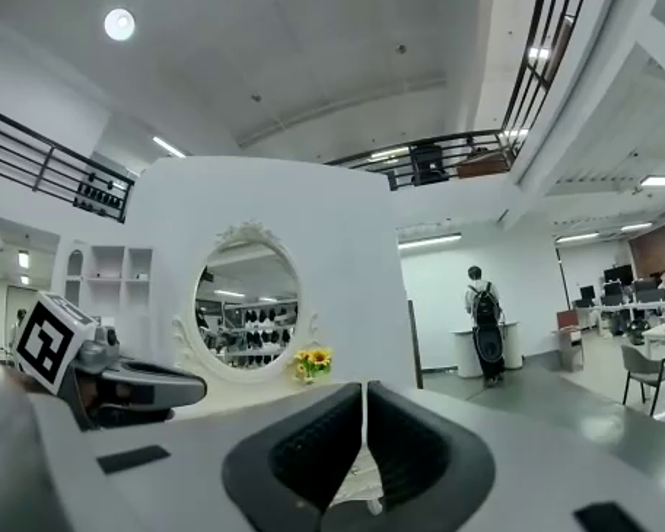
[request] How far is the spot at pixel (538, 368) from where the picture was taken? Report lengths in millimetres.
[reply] Approximately 2250mm
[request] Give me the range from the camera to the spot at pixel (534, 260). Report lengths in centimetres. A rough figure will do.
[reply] Approximately 297cm
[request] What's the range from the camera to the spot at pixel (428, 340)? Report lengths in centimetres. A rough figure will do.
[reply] Approximately 345cm
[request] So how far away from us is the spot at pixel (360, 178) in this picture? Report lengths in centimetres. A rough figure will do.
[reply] Approximately 142cm
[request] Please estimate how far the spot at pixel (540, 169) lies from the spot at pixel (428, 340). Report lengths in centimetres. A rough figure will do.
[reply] Approximately 304cm
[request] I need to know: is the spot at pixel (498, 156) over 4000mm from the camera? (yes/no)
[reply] No
